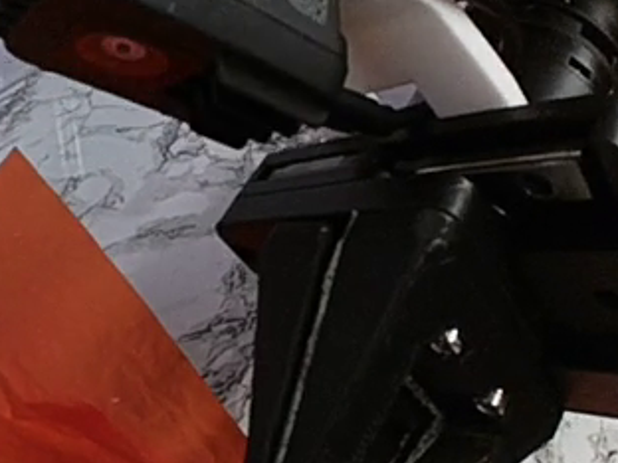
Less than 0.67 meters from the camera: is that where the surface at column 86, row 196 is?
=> yes
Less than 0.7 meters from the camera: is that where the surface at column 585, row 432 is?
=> yes
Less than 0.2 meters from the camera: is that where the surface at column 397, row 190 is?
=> yes
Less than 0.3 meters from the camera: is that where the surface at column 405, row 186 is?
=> yes
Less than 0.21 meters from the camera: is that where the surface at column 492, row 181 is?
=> yes
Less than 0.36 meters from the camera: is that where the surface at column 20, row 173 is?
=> yes
